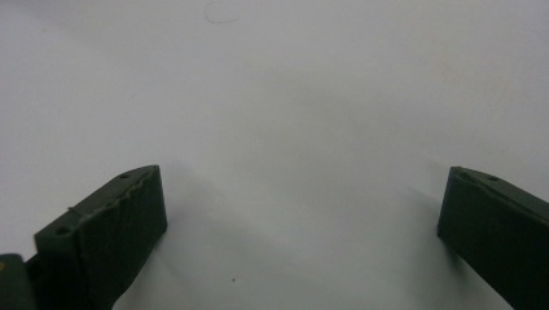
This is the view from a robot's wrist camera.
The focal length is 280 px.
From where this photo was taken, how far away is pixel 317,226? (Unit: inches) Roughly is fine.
Roughly 5 in

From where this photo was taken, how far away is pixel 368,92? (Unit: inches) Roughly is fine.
Roughly 6 in

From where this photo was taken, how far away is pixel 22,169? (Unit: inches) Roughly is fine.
Roughly 5 in

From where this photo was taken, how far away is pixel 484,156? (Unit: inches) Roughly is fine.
Roughly 5 in

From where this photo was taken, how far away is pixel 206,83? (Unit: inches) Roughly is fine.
Roughly 6 in

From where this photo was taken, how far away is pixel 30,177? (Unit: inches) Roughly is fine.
Roughly 5 in

